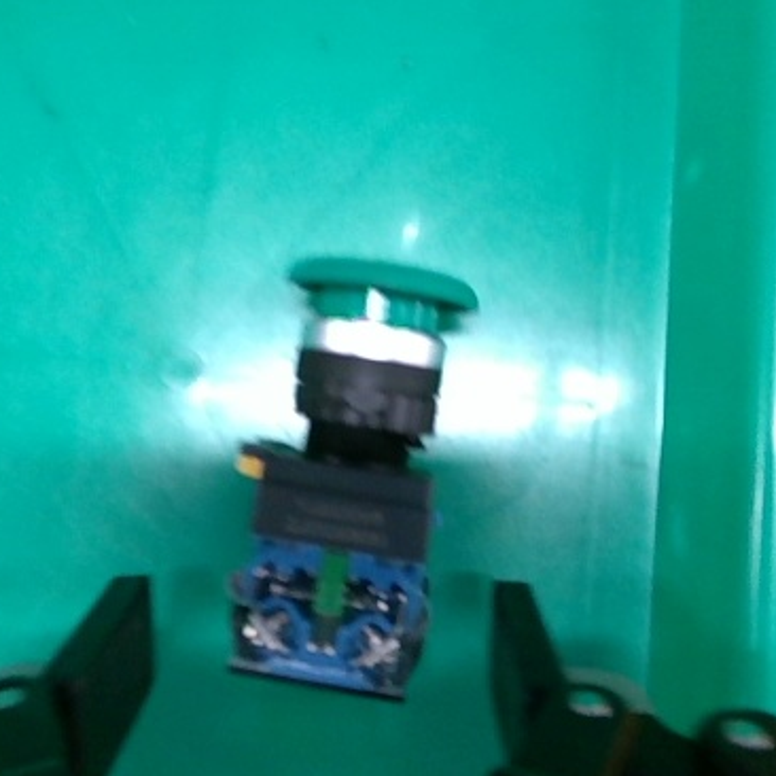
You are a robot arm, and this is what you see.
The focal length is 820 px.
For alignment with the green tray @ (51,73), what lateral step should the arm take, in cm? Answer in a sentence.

For the fingers to line up with the green tray, the hand should shift 6.7 cm to the left.

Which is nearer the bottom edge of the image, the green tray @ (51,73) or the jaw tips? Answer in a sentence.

The jaw tips are closer to the bottom edge than the green tray @ (51,73).

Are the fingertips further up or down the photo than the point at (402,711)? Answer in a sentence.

In the photo, the fingertips appear further up.

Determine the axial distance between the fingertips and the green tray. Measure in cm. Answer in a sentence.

Looking down the gripper's axis, the fingertips are behind the green tray by 4.5 cm.

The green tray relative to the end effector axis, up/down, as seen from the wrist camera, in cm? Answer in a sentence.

In the wrist camera image, the vertical offset of the green tray from the gripper's pointing line is 11.5 cm up.

